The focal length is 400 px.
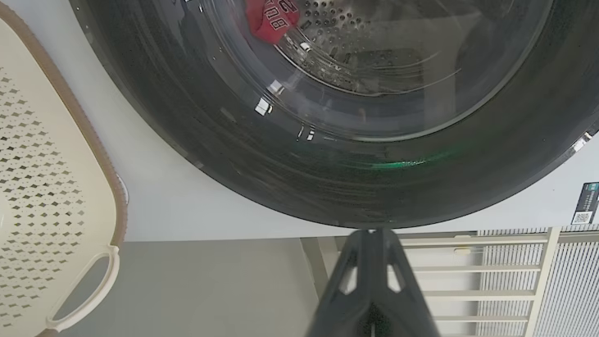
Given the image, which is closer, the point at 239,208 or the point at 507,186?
the point at 507,186

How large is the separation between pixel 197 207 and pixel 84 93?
0.182m

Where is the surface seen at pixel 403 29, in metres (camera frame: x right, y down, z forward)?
(0.112, -0.148, 0.426)

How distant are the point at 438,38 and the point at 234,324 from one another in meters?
0.961

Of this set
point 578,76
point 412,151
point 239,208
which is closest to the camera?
point 578,76

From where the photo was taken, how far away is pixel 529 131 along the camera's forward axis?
1.195 feet

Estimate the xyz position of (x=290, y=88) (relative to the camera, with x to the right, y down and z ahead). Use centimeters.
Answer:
(-0.7, -8.6, 45.3)

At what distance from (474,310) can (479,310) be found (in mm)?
30

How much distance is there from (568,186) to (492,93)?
17.2 centimetres

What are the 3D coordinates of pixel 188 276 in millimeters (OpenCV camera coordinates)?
(-245, 246, 931)

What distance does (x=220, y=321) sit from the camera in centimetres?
103.8

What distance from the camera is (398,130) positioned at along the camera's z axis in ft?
1.399

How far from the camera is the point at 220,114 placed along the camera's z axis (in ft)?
1.404

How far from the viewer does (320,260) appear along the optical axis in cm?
176.6

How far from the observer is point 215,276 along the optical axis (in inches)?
40.99

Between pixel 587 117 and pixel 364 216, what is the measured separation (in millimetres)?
246

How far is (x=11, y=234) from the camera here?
54.4 centimetres

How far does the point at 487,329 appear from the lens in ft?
6.601

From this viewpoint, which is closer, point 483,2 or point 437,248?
point 483,2

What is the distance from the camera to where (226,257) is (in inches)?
43.72

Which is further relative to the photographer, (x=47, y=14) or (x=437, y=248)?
(x=437, y=248)

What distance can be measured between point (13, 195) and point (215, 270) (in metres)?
0.564

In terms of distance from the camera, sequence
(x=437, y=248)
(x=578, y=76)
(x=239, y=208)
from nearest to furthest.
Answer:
(x=578, y=76), (x=239, y=208), (x=437, y=248)
